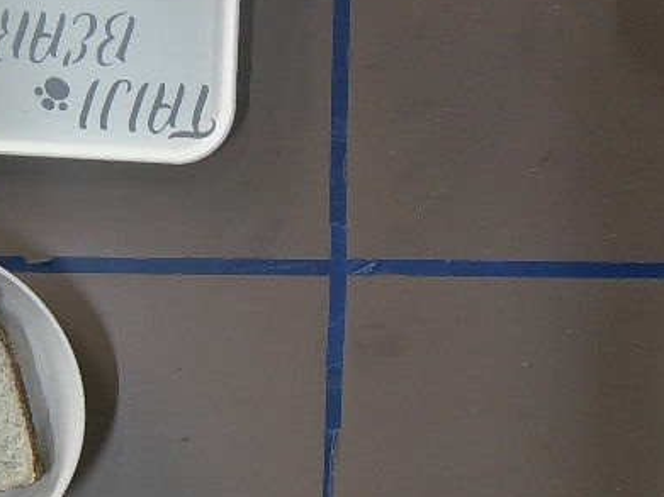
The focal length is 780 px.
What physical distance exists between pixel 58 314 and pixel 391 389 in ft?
0.69

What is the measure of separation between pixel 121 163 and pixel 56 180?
0.132 feet

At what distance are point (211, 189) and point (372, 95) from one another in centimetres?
11.1

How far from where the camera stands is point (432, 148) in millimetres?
481

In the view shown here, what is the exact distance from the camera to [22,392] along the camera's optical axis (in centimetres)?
45.8

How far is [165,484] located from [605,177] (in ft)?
1.09

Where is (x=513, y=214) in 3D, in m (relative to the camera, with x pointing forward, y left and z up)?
(0.487, -0.110, 0.020)

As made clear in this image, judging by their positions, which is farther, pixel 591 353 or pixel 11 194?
pixel 591 353

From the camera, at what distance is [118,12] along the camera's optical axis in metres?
0.46

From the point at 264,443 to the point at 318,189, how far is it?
0.16 metres

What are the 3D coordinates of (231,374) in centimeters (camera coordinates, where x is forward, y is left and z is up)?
(48.1, 6.2, -7.8)

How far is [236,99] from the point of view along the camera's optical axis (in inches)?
18.55

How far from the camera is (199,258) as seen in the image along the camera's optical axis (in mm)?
475

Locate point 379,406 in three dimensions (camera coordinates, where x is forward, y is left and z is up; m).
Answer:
(0.489, -0.030, -0.099)

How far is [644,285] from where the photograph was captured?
0.50m

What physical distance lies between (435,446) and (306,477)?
84mm

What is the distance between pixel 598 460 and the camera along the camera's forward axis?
50.1 cm

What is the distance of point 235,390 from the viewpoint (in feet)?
1.58

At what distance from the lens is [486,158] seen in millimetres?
484
